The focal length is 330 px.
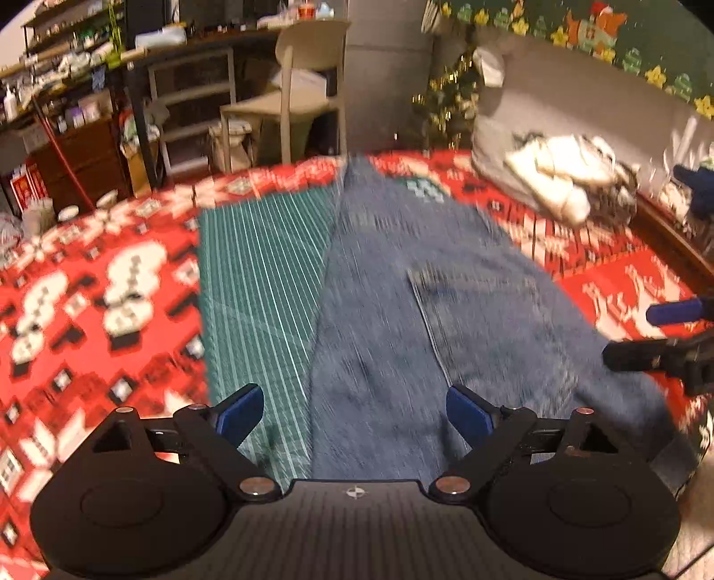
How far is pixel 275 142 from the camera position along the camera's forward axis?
1359 mm

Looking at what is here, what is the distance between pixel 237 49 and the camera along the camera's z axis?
1226 mm

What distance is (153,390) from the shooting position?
19.4 cm

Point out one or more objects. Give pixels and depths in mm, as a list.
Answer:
- green gridded cutting mat (259, 276): 273 mm
- faded blue denim jeans (428, 321): 221 mm

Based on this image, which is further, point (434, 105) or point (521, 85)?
point (434, 105)

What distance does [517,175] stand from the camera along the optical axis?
1.312 ft

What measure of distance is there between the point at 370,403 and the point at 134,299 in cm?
22.4

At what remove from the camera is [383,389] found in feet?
0.64

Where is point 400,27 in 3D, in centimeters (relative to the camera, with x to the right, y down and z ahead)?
(21.1, -137.1, 115.6)

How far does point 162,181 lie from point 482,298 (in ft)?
5.65

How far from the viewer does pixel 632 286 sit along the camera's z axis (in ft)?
0.99

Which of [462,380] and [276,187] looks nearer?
[462,380]

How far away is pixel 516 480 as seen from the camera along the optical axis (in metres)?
0.06

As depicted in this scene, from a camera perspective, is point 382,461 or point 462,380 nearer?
point 382,461

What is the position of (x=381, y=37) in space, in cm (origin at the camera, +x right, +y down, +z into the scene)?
(11.7, -129.8, 117.7)

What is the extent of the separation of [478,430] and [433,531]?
70 millimetres

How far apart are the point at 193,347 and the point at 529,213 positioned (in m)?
0.41

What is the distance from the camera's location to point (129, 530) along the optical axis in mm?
38
